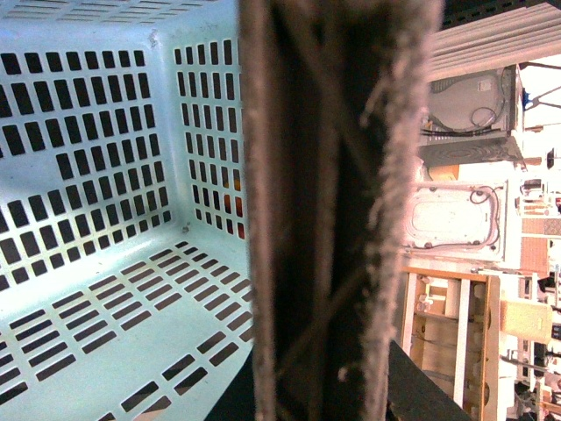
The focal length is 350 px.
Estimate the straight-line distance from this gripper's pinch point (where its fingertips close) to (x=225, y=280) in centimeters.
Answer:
23.0

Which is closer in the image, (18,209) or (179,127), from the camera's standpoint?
(18,209)

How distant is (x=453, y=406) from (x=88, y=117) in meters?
0.32

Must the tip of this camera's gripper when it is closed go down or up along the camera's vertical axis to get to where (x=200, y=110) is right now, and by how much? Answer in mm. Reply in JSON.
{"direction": "up", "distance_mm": 115}

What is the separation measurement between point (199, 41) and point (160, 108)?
0.246 feet

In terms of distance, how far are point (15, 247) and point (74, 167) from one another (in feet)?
0.26

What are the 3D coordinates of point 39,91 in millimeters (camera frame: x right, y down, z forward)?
(-179, -91, 258)

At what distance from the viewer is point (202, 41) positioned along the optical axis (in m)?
0.28

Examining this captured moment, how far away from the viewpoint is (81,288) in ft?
1.03

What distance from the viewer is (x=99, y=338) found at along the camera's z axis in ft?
0.87

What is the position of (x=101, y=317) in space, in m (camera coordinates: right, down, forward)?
(-0.146, 0.084, 0.284)

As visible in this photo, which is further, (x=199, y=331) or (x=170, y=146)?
(x=170, y=146)

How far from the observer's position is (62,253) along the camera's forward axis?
12.01 inches

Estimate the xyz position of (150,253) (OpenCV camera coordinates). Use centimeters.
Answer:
(-13.2, 3.9, 35.4)

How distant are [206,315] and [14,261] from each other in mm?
162

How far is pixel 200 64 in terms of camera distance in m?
0.29

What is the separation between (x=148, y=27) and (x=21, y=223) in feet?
0.63

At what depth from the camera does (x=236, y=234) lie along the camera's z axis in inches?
13.41

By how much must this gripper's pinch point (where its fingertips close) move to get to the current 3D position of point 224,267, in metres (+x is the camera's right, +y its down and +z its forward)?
(-0.062, 0.029, 0.233)

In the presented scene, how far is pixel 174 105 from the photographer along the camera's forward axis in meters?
0.33

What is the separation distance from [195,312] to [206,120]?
0.547 ft

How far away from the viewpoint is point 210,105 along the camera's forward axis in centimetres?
30.2

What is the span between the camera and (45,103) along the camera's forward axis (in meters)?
0.26
